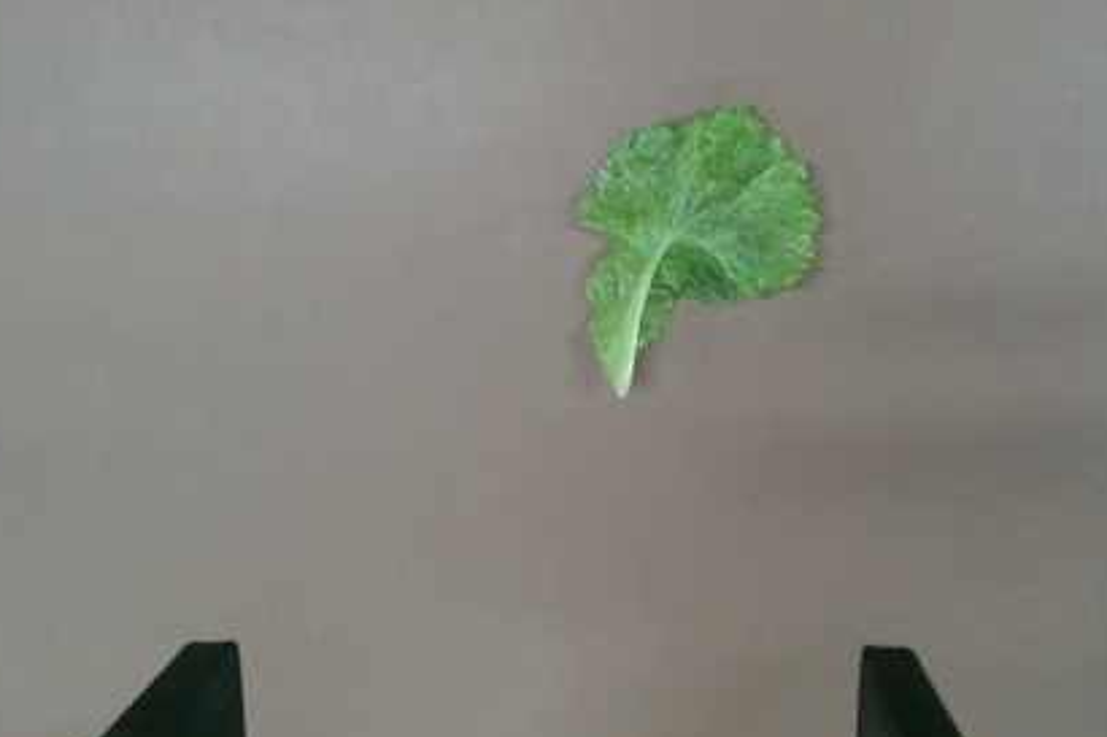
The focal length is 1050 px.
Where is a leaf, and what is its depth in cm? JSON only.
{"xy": [700, 203], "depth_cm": 58.8}
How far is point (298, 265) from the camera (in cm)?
61.5
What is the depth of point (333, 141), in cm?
60.5
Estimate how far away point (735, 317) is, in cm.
60.9
